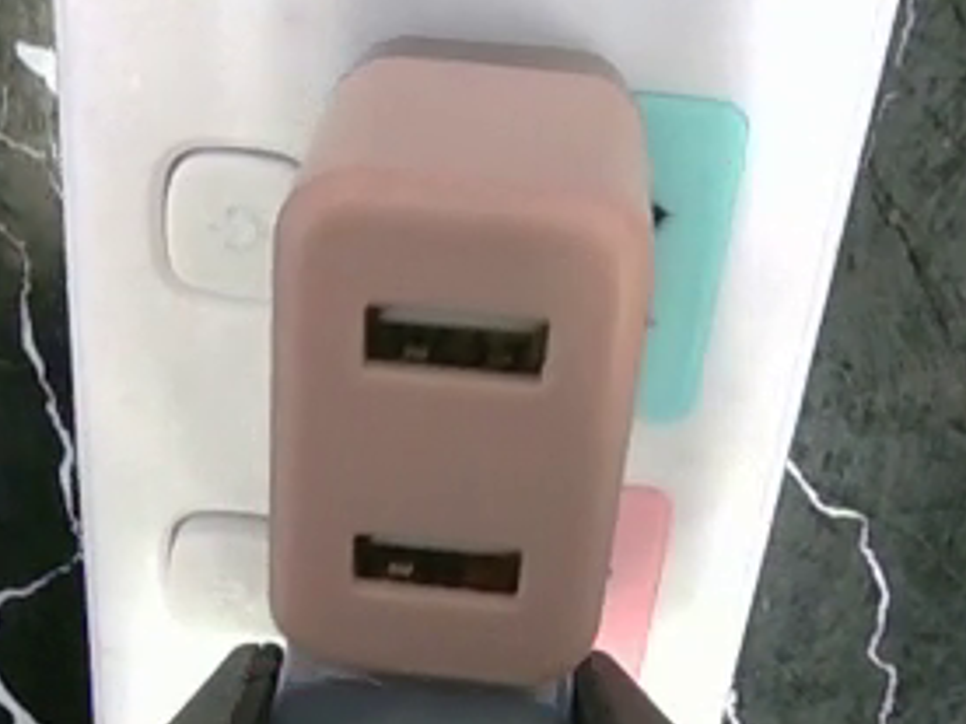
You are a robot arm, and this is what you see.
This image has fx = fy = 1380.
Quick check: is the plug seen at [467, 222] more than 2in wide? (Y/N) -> N
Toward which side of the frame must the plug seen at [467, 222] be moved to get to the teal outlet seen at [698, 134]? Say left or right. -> right
